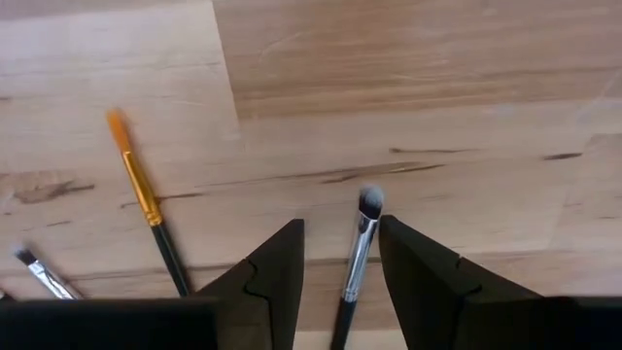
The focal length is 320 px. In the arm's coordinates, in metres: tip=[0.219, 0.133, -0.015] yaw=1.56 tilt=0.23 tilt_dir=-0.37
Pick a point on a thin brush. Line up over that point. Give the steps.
Thin brush: pixel (372, 195)
Going straight down, the gripper lands at: (348, 229)
Error right in the picture ≈ 0.007 m
Error up in the picture ≈ 0.016 m
Picture right, in the arm's axes = (cos(yaw), sin(yaw)) = (cos(1.56), sin(1.56)) = (0.011, 1.000)
Picture up, in the arm's axes = (-sin(yaw), cos(yaw)) = (-1.000, 0.011)
Move = error right × picture right + error up × picture up = 0.007 × (0.011, 1.000) + 0.016 × (-1.000, 0.011) = (-0.016, 0.007) m
Goal = tip + move = (0.219, 0.133) + (-0.016, 0.007) = (0.203, 0.140) m
Distance to move = √((-0.016)² + 0.007²) = 0.017 m
Lined up before the move (within 0.02 m)? 0.017 < 0.02, so yes
